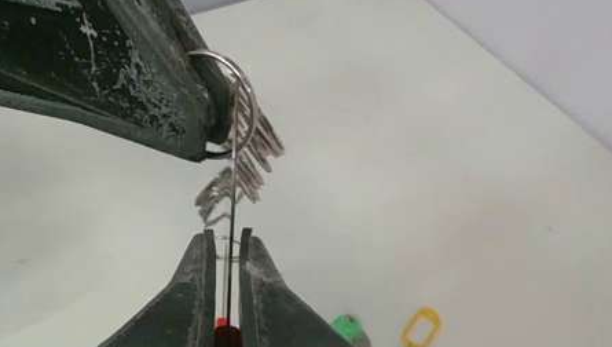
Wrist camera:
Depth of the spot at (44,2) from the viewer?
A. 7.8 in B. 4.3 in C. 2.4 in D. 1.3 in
B. 4.3 in

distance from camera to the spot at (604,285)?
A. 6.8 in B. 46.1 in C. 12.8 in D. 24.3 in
D. 24.3 in

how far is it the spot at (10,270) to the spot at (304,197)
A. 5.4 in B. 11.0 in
B. 11.0 in

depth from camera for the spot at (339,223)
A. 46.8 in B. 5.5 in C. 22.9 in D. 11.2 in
C. 22.9 in

